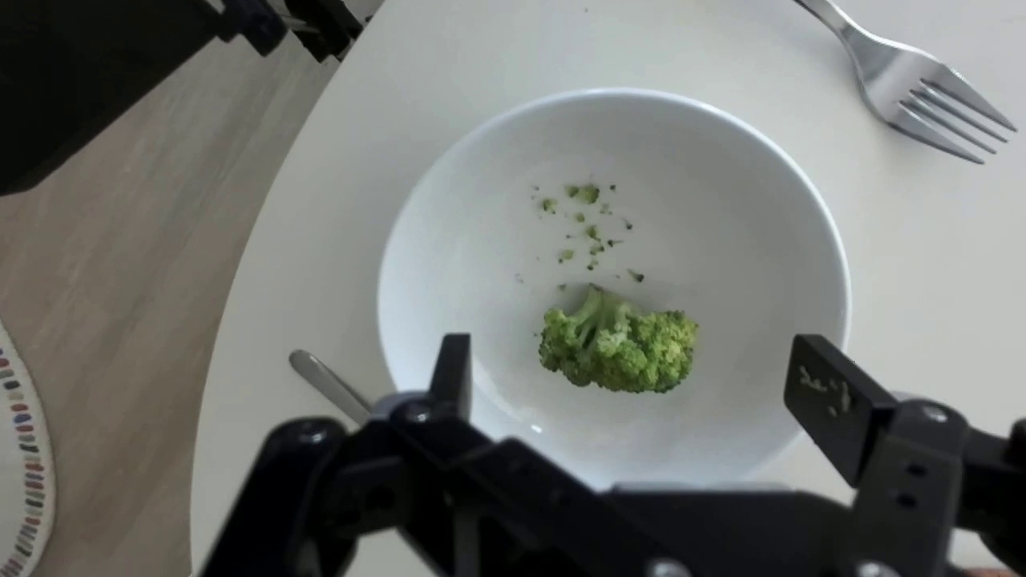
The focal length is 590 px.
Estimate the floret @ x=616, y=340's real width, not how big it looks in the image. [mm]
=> roughly 41 mm
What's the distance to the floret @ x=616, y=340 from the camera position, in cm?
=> roughly 26.0 cm
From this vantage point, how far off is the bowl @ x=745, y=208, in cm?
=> roughly 23.6 cm
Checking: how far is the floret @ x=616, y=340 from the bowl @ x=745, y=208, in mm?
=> roughly 76 mm
